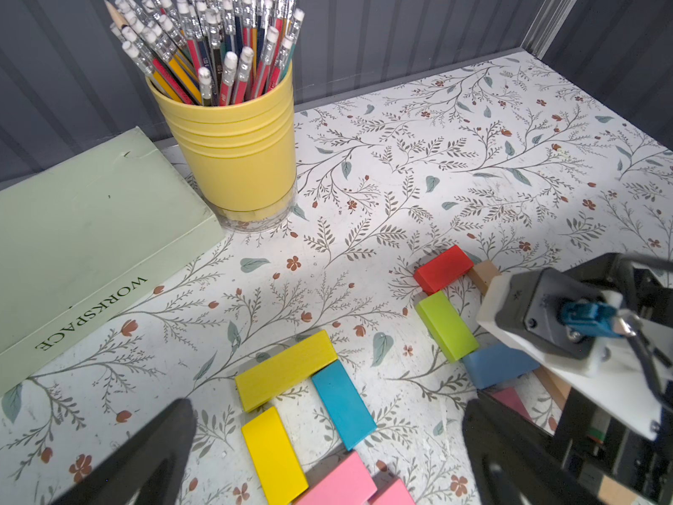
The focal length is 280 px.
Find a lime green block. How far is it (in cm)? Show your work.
Position in the image: (449, 330)
Endpoints: (432, 336), (460, 317)
Span in pixels = sqrt((460 - 432)^2 + (336 - 317)^2) = 34 px
Actual span ≈ 3.3 cm
Depth = focal length * actual span / span in pixels = 280 * 3.3 / 34 = 27.2 cm
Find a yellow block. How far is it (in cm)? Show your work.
Position in the image: (283, 370)
Endpoints: (240, 395), (331, 345)
Span in pixels = sqrt((331 - 240)^2 + (395 - 345)^2) = 104 px
Actual span ≈ 8.8 cm
Depth = focal length * actual span / span in pixels = 280 * 8.8 / 104 = 23.7 cm
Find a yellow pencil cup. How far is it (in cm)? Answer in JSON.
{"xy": [236, 141], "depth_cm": 22.6}
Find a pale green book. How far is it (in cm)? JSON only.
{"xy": [45, 258], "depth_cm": 26.7}
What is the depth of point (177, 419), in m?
0.086
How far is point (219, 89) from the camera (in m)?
0.193
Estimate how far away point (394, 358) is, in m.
0.274
